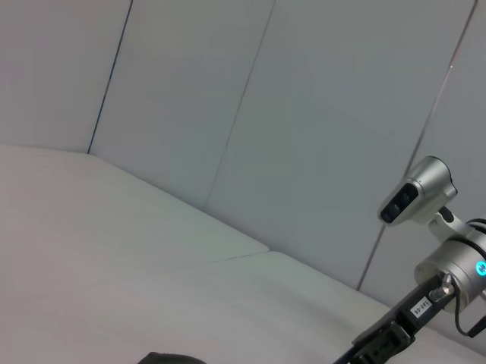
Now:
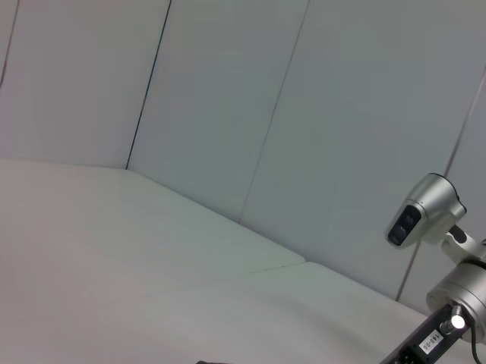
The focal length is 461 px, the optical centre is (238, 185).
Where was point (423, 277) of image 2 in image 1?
[383, 267]
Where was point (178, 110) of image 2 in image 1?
[143, 94]
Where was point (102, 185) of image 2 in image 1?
[60, 169]
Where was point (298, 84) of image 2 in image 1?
[266, 72]
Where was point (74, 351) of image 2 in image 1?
[21, 341]
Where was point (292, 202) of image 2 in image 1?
[258, 192]
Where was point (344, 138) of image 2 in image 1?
[310, 128]
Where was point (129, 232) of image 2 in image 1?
[87, 218]
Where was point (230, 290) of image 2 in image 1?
[191, 279]
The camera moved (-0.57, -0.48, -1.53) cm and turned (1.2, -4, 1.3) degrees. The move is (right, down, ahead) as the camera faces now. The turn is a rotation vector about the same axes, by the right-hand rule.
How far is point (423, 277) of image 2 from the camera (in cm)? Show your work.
In image 1: (383, 267)
Lens distortion: small
Without the rotation = (383, 267) rotated by (-1.2, 4, -1.3) degrees = (422, 275)
Disparity in y = 275 - 277 = -2 px, too small to triangulate
Depth: about 85.3 cm
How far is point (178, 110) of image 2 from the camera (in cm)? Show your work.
In image 1: (143, 94)
Lens distortion: small
Without the rotation = (143, 94) rotated by (-1.2, 4, -1.3) degrees = (175, 107)
Disparity in x = 175 - 178 = -3 px, too small to triangulate
Depth: about 118.3 cm
